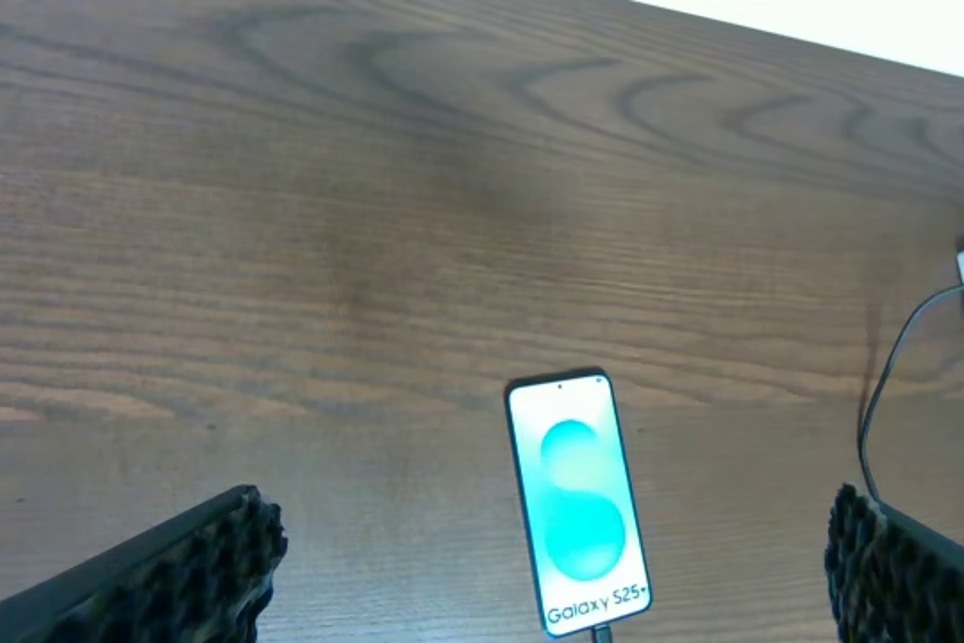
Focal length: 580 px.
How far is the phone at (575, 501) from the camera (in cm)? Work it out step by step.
True size ≈ 7.5 cm
Opposite edges: (524, 510), (633, 492)
Size in the image = √((633 - 524)² + (510 - 492)²) = 110 px
Depth = focal length × true size / size in the image = 580 × 7.5 / 110 = 39.5 cm
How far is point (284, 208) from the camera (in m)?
0.366
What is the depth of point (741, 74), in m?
0.526
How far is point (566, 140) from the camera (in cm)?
44.7
